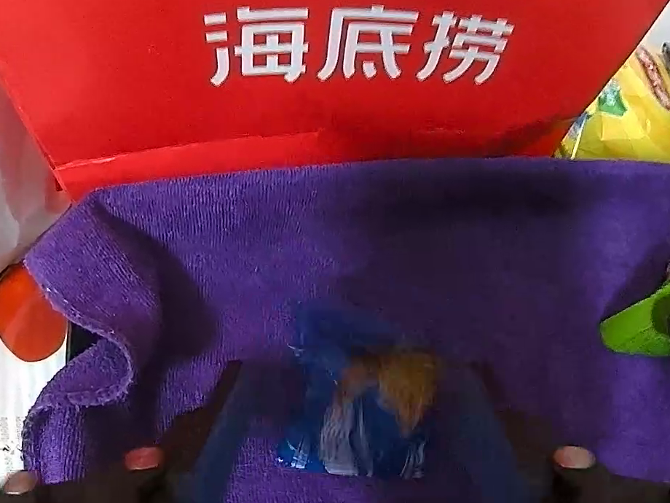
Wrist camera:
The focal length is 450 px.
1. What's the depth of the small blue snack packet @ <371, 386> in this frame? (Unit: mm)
141 millimetres
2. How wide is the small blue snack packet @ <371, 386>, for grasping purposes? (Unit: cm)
4.3 centimetres
